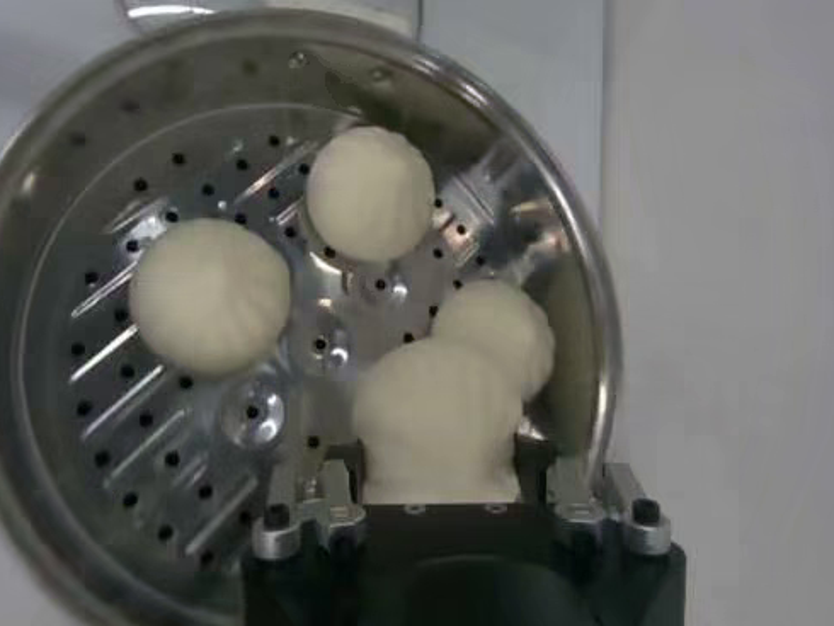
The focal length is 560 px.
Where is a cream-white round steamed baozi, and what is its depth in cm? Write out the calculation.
Location: (210, 291)
Edge pixels: (140, 261), (280, 331)
Size in pixels = √((280 - 140)² + (331 - 261)²) = 157 px
Physical size ≈ 7.0 cm
Distance = focal length · physical size / size in pixels = 560 · 7.0 / 157 = 25.0 cm
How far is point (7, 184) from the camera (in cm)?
21.2
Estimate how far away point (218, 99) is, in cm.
30.2
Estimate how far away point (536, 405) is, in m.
0.339
